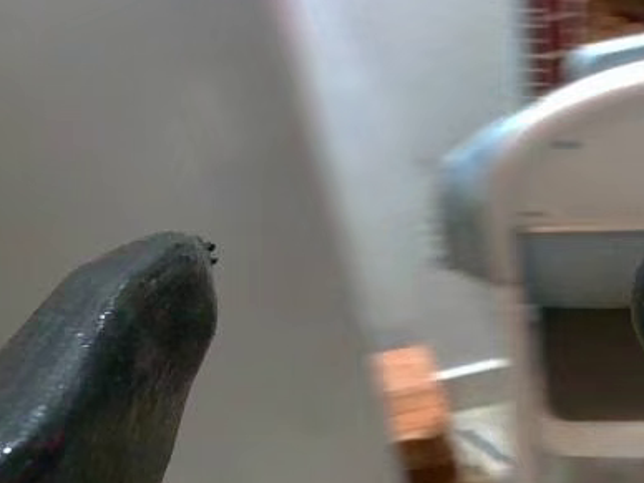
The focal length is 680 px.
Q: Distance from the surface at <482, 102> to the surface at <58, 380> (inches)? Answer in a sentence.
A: A string stretched from the surface at <58, 380> to the surface at <482, 102> would measure 35.6 inches.
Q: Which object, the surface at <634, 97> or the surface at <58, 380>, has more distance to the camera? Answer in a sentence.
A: Given the surface at <634, 97> and the surface at <58, 380>, the farther one from the lens is the surface at <634, 97>.
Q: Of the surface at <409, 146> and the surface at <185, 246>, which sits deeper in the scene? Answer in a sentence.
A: Depth comparison of the surface at <409, 146> and the surface at <185, 246>: the farther is the surface at <409, 146>.
